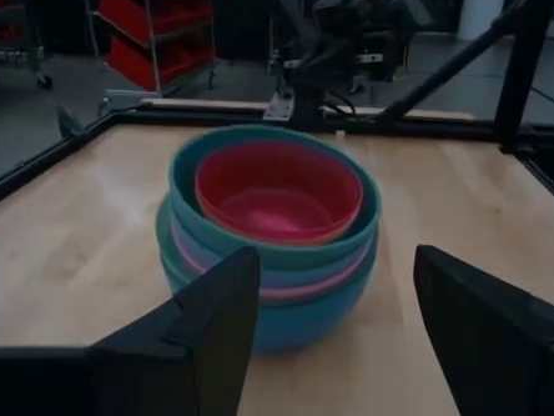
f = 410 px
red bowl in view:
yes
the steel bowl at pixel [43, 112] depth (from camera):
not in this picture
